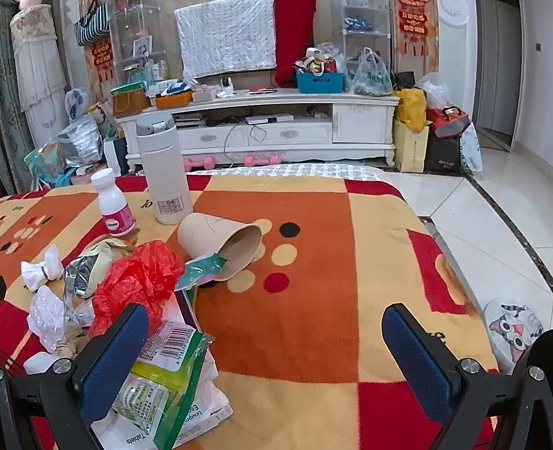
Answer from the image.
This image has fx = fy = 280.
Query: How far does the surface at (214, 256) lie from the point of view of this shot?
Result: 0.262 m
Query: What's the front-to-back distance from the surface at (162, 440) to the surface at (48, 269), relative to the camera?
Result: 0.169 m
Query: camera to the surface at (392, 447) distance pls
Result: 0.152 m
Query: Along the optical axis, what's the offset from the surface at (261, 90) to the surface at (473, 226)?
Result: -0.574 m
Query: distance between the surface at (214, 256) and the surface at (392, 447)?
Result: 0.238 m
